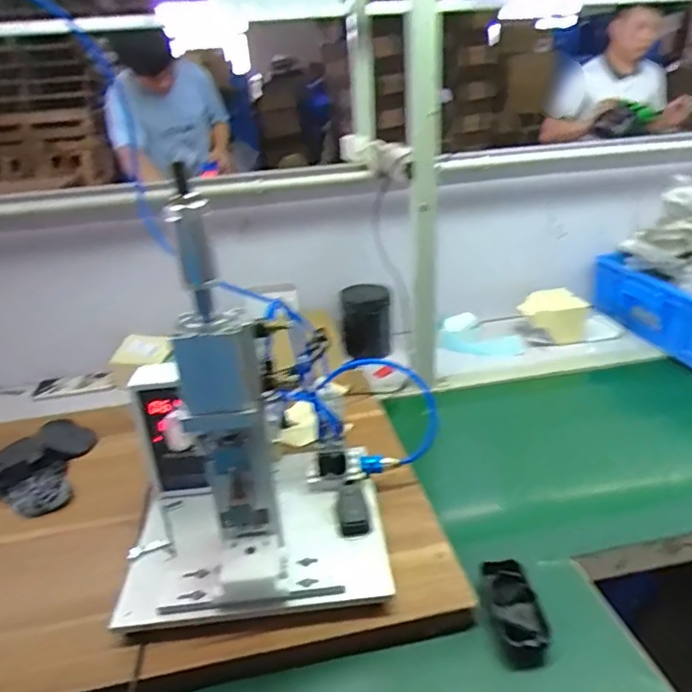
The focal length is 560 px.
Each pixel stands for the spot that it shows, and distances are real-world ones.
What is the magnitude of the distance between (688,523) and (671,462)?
0.352m

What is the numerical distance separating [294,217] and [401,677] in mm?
893

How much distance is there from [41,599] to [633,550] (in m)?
0.728

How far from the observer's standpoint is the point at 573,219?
4.467 ft

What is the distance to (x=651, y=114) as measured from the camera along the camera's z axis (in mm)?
2270

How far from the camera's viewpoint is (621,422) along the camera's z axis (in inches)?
42.34

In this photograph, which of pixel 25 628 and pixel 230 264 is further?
pixel 230 264

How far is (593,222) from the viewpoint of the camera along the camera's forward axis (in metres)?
1.371

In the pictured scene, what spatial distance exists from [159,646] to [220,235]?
697 mm

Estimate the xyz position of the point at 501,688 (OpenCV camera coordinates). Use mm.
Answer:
(155, 342, 559)

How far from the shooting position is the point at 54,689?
0.549 m

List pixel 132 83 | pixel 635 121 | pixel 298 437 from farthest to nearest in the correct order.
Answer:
pixel 635 121
pixel 132 83
pixel 298 437

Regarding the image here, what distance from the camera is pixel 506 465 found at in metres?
1.037

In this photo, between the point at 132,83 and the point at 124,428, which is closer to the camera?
the point at 124,428

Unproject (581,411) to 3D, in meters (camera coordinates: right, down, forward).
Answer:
(0.454, 0.126, 1.079)

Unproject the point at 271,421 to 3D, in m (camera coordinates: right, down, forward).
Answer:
(-0.105, 0.106, 0.791)

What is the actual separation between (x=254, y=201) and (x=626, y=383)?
0.821 metres

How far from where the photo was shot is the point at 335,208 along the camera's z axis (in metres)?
1.222

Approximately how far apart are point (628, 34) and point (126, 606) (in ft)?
8.788

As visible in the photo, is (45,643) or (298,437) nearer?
(45,643)

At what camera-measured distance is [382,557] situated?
0.645m

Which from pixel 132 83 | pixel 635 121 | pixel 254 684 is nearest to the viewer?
pixel 254 684

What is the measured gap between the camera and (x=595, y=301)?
1404 mm
